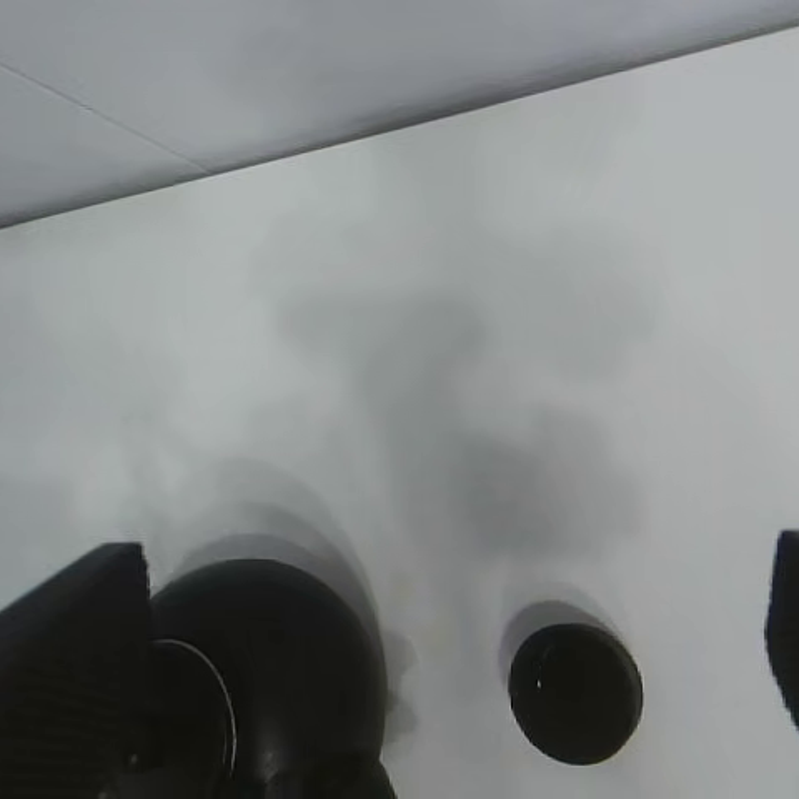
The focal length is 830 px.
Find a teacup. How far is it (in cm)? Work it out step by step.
Position in the image: (575, 691)
Edge pixels: (508, 684), (641, 684)
Size in pixels = 641 - 508 = 133 px
Real size ≈ 5.3 cm
Distance from the camera = focal length · real size / size in pixels = 830 · 5.3 / 133 = 33.1 cm
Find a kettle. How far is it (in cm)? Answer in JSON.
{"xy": [263, 681], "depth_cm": 31.8}
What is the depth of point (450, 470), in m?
0.39
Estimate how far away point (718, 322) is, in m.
0.35
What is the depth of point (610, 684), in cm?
32.8
